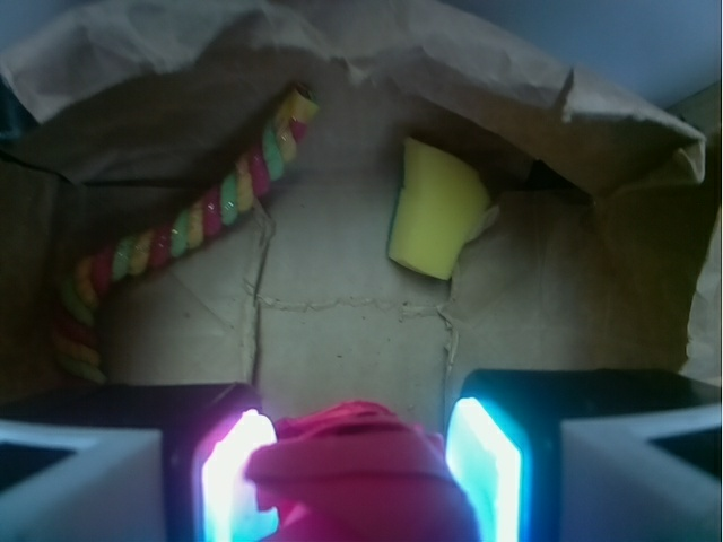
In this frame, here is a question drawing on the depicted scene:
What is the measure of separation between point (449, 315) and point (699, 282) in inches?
4.68

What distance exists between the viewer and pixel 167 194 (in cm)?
18.9

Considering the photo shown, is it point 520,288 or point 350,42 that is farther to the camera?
point 520,288

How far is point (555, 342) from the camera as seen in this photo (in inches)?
7.91

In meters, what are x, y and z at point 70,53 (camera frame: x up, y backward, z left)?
(0.054, -0.084, 0.067)

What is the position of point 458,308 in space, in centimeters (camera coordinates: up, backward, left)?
(-1.8, -20.1, -6.2)

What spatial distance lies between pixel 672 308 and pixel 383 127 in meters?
0.14

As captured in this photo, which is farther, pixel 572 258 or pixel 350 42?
pixel 572 258

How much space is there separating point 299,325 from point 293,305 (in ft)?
0.04

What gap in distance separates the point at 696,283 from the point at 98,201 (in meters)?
0.24

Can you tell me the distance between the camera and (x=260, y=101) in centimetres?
15.6

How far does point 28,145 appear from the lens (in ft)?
0.42

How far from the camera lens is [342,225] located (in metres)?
0.20

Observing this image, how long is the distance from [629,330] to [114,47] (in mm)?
220

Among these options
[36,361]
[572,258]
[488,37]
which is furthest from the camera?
[572,258]

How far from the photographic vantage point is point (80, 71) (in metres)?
0.09

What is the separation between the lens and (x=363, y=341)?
0.20 metres

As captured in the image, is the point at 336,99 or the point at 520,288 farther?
the point at 520,288

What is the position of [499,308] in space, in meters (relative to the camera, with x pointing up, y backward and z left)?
(-0.019, -0.204, -0.086)

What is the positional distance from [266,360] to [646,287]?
0.18m

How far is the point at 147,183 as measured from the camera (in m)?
0.19

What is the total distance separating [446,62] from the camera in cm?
9.5

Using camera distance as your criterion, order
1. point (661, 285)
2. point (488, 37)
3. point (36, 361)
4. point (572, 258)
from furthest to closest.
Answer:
point (572, 258) > point (36, 361) > point (661, 285) > point (488, 37)
